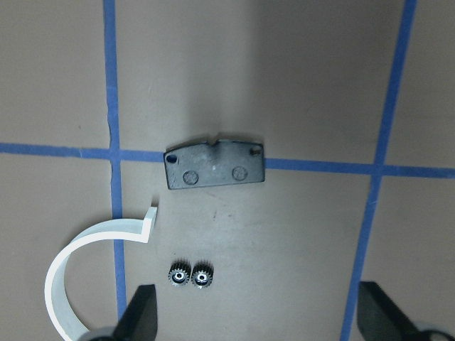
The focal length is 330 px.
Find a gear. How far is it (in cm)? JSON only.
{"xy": [180, 269], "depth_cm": 32.5}
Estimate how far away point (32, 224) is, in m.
0.325
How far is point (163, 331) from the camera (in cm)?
36.0
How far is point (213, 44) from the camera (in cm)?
27.3
